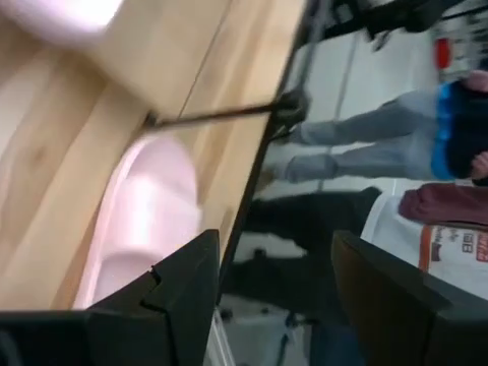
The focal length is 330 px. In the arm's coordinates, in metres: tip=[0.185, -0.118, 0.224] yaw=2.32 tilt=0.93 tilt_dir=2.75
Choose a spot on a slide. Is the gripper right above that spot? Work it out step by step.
Slide: pixel (138, 224)
Where the gripper would land: (24, 207)
Offset right in the picture ~ 0.085 m
Offset up in the picture ~ -0.019 m
Picture right, in the arm's axes = (cos(yaw), sin(yaw)) = (cos(2.32), sin(2.32)) = (-0.681, 0.732)
Picture up, in the arm's axes = (-sin(yaw), cos(yaw)) = (-0.732, -0.681)
Move = offset right * picture right + offset up * picture up = 0.085 * (-0.681, 0.732) + (-0.019) * (-0.732, -0.681) = (-0.044, 0.075) m
Target = tip + move = (0.185, -0.118) + (-0.044, 0.075) = (0.141, -0.043) m
Distance to move = sqrt((-0.044)**2 + 0.075**2) = 0.087 m
Lined up (within 0.02 m)? 0.087 >= 0.02, so no
